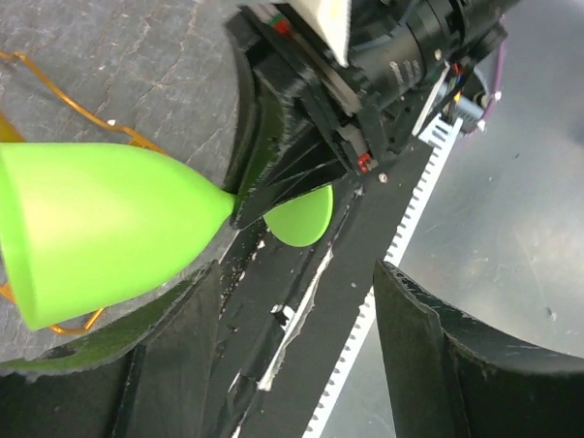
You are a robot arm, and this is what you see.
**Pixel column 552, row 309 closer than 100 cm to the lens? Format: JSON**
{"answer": true}

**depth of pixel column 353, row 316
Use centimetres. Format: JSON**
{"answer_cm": 38.7}

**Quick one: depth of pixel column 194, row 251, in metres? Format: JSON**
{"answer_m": 0.218}

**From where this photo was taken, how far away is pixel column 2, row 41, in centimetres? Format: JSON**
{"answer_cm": 38.1}

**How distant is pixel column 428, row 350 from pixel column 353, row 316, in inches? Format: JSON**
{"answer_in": 12.2}

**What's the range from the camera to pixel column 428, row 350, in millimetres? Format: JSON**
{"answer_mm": 85}

